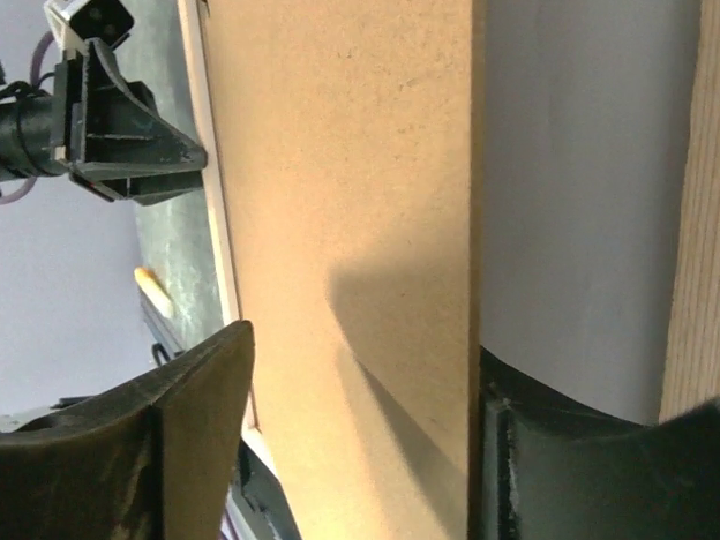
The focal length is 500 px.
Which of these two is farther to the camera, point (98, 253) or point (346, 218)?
point (98, 253)

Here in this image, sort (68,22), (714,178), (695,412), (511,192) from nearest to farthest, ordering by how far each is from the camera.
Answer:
(695,412), (714,178), (511,192), (68,22)

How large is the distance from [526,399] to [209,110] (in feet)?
1.03

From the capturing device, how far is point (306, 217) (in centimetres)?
17.2

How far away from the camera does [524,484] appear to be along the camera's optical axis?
6.6 centimetres

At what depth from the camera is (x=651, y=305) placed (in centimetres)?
13.8

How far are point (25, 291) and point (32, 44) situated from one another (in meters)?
0.31

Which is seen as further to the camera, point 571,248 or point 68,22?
point 68,22

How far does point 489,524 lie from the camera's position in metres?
0.08

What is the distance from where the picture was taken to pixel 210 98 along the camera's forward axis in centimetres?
33.4

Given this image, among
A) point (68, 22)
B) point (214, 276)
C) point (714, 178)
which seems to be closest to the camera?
point (714, 178)

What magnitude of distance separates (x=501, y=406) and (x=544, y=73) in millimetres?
110

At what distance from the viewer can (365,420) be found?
14.9cm

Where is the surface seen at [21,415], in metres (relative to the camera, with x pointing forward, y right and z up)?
(0.679, -0.462, -0.199)

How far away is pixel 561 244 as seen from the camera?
0.16 metres

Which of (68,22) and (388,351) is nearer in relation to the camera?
(388,351)

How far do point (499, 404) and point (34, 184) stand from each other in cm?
71.0

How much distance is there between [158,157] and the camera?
349 mm

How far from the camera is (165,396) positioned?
88mm

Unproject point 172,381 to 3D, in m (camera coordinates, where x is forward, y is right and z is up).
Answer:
(0.096, -0.036, -0.021)

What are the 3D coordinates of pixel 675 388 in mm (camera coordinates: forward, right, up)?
(137, 87, -33)

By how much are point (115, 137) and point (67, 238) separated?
16.08 inches

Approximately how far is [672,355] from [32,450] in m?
0.15
